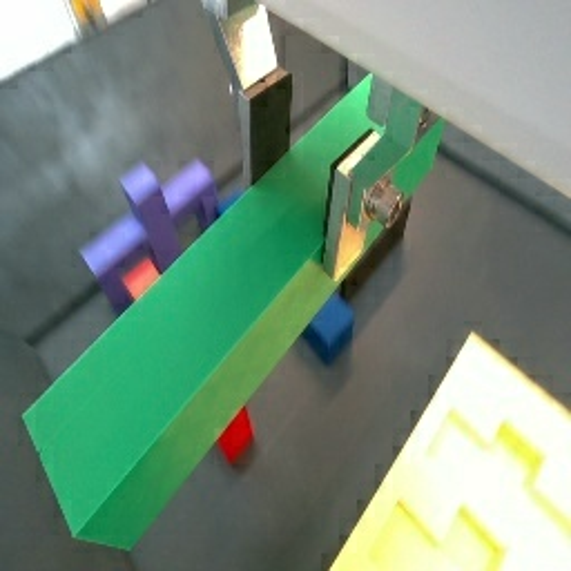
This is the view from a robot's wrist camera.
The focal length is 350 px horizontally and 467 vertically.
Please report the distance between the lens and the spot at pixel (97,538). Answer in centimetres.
11.8 cm

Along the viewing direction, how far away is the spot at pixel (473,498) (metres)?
0.259 m

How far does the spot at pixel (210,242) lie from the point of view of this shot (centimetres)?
15.1 cm

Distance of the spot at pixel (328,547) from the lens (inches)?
11.4 in

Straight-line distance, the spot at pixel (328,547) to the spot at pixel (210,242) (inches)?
9.3 in

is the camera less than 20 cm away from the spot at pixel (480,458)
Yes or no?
No

